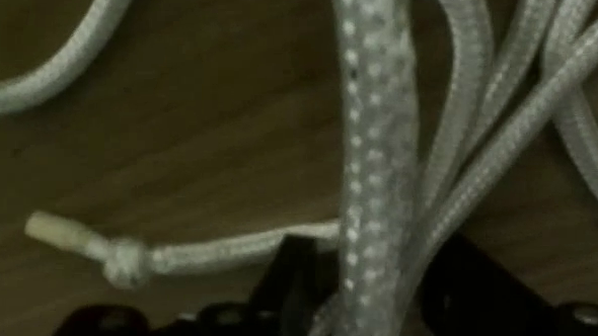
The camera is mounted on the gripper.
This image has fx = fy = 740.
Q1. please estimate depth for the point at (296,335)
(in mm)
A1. 148 millimetres

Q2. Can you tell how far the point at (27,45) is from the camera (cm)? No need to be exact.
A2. 15 centimetres

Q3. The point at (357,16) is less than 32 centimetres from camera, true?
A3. Yes

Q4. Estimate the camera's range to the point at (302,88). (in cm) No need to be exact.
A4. 16 centimetres

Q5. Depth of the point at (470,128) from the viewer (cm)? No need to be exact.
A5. 15 centimetres

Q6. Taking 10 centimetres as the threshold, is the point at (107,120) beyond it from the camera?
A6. Yes

